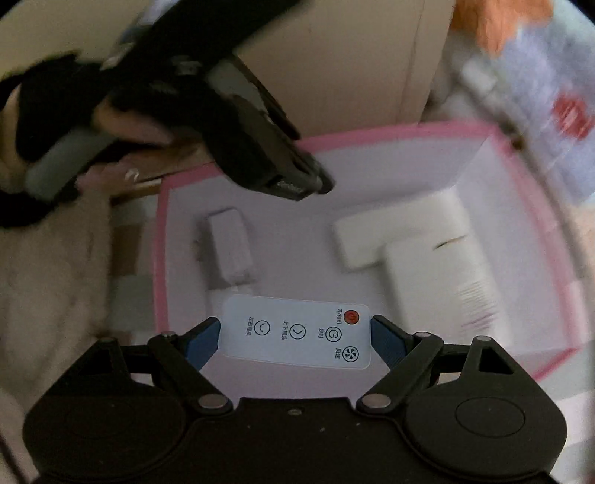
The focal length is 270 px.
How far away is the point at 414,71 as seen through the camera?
0.210 meters

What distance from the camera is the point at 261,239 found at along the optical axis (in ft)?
0.891

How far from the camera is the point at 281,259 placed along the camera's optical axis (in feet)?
0.862

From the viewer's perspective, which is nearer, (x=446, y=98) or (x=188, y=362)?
(x=188, y=362)

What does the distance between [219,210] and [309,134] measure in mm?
138

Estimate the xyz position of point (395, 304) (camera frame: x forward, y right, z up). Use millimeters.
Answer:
(229, 89, -41)

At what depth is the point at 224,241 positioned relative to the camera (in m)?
0.229

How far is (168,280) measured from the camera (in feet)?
0.595

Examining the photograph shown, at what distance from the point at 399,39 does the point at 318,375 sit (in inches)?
11.96

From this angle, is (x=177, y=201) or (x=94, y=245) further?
(x=94, y=245)

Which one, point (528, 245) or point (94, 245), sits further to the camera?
point (94, 245)

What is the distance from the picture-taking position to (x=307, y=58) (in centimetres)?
19.2

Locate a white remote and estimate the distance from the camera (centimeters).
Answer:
[294, 331], 12.3 centimeters

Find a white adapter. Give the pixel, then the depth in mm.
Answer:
(231, 246), 228 mm

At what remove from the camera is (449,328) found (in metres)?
0.212

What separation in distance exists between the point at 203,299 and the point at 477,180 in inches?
10.83

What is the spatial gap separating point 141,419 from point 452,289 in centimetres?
25.3

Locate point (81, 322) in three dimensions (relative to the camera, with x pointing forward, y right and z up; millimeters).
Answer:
(218, -217, -66)

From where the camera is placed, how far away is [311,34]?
16.8 centimetres
